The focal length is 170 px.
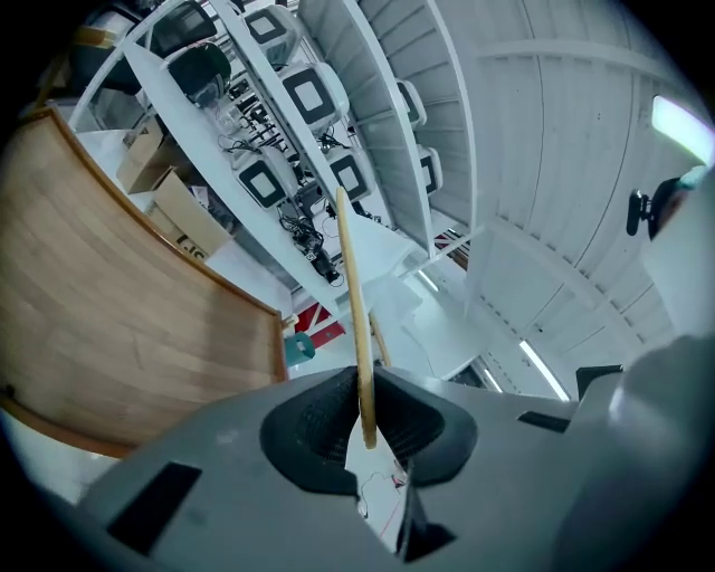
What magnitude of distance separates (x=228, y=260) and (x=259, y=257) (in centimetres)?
35.3

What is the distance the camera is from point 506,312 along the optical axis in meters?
2.64

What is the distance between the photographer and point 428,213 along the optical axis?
94.3 centimetres

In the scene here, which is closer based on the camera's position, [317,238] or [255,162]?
[255,162]

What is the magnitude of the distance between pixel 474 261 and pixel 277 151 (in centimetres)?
296.7

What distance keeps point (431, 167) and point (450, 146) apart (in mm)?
267

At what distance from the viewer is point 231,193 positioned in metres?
0.57

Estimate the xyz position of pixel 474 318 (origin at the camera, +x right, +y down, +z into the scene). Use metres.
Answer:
(2.910, 0.859, 3.863)

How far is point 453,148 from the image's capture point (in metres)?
0.85

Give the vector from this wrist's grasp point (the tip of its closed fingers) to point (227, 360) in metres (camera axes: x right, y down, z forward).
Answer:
(-0.216, 0.063, 0.100)

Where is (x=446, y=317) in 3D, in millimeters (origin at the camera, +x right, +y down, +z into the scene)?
(2345, 888, 4353)

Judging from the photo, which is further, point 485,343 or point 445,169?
point 485,343

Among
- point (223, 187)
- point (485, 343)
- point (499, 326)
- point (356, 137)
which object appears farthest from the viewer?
point (485, 343)

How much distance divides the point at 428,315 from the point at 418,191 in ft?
13.91

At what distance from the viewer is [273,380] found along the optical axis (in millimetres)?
269

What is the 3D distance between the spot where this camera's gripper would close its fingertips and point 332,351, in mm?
3434

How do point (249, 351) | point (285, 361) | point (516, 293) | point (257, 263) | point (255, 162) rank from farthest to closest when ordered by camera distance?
point (516, 293)
point (257, 263)
point (255, 162)
point (285, 361)
point (249, 351)

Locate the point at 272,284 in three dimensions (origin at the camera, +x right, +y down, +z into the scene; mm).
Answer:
(-789, -13, 1399)

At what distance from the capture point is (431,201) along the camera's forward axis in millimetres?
1501

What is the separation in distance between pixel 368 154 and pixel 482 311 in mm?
3638

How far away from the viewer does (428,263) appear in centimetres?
124.7

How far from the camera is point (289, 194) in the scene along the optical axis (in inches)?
31.92

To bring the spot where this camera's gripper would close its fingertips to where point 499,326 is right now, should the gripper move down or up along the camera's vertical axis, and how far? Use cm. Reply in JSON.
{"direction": "down", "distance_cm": 77.5}

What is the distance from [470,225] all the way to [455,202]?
0.22 m

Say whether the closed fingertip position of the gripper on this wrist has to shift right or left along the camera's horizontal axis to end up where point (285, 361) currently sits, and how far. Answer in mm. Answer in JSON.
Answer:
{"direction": "left", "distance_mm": 166}

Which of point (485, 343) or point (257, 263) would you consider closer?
point (257, 263)

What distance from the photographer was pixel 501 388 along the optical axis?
3482 millimetres
